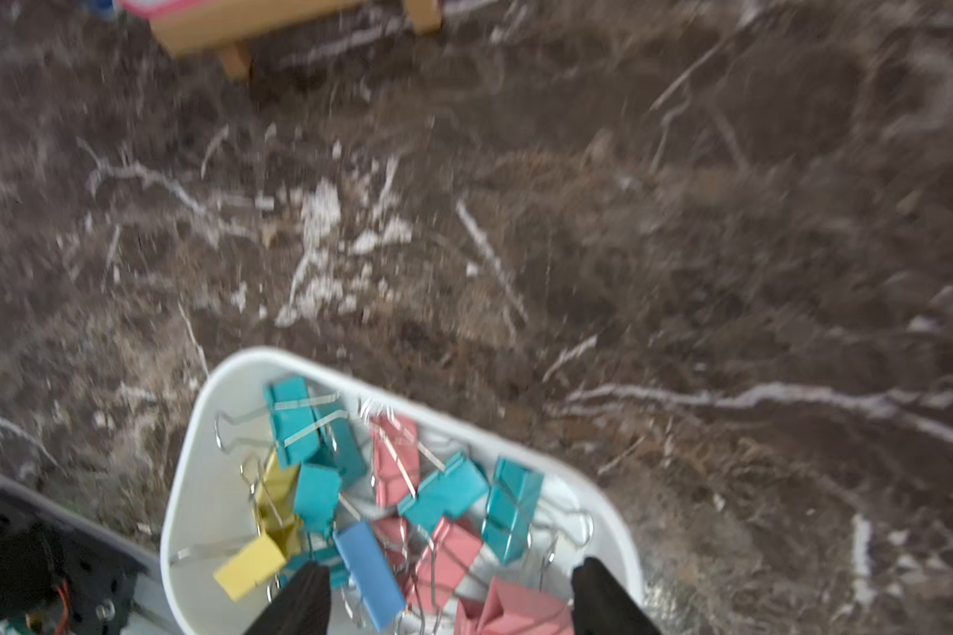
**Question:** Please say which is closer to the gripper's fingertips: the yellow clip at (257,561) or the upended pink clip at (456,544).
**Answer:** upended pink clip

**Question:** Answer right or left: which side of the blue clip at (356,544) is the gripper on in the image?
**Answer:** right

**Question:** In the camera's frame, what displacement brings the pink binder clip at (527,618) to where the upended pink clip at (456,544) is? Give left/right, up/down and forward/back. [centimetres] Use signs: + is left and down and forward.
**Answer:** (3.6, -2.6, 2.1)

**Question:** Advancing 20 cm: do the gripper fingertips stop short of the blue clip at (356,544)?
**Answer:** no

